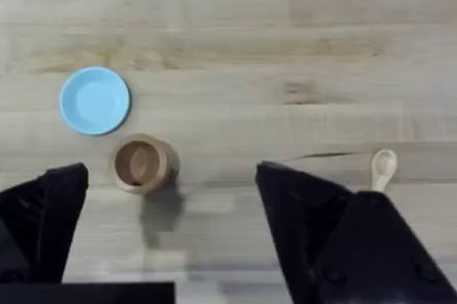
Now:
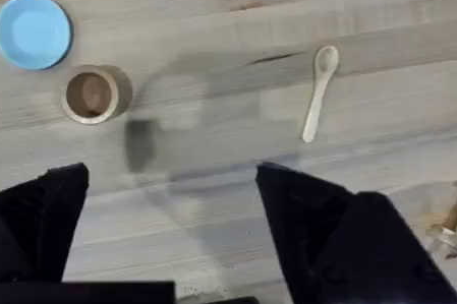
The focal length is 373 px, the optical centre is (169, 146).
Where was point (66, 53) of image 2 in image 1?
[122, 123]
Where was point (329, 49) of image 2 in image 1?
[387, 153]
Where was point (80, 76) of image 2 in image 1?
[132, 145]
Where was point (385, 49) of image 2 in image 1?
[448, 160]
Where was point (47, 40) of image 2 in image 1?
[106, 109]
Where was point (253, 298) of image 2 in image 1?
out of view
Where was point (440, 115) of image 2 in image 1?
out of view
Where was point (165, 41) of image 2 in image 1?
[218, 124]
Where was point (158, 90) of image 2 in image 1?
[205, 171]
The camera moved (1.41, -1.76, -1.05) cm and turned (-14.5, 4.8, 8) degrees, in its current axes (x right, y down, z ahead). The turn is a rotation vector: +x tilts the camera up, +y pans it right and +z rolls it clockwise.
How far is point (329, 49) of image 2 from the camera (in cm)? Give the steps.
In image 1: (387, 153)
Lens distortion: small
With the camera's turn undone = (387, 153) rotated by (14.5, -4.8, -8) degrees = (346, 30)
Disparity in y = 30 - 49 = -19 px
Pixels from centre = 30 - 146 = -116 px
Depth = (focal length · move down - pixels from centre · move ahead) / disparity = (373 · (-1.76) - (-116) · (-1.05)) / (-19) = (-656.48 - 121.8) / (-19) = -778.28 / (-19) = 41.0 cm
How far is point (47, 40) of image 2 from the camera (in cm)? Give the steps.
In image 1: (106, 109)
Lens distortion: small
With the camera's turn undone = (106, 109) rotated by (14.5, -4.8, -8) degrees = (57, 20)
Disparity in y = 20 - 40 = -20 px
Pixels from centre = 20 - 146 = -126 px
Depth = (focal length · move down - pixels from centre · move ahead) / disparity = (373 · (-1.76) - (-126) · (-1.05)) / (-20) = (-656.48 - 132.3) / (-20) = -788.78 / (-20) = 39.4 cm
